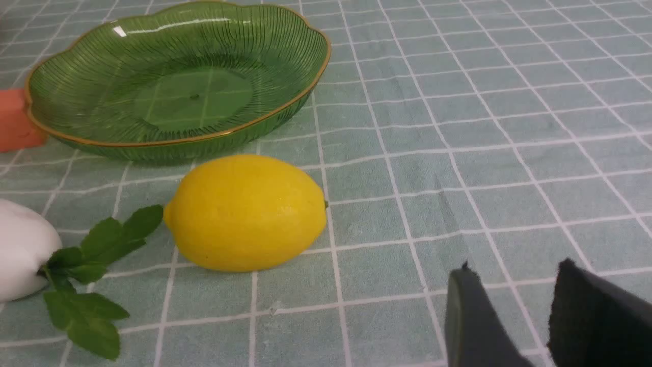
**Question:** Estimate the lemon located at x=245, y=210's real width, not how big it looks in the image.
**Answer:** 8.6 centimeters.

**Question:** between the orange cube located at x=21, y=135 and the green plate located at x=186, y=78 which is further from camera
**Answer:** The green plate.

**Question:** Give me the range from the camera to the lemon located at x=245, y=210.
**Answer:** 23.4 centimeters.

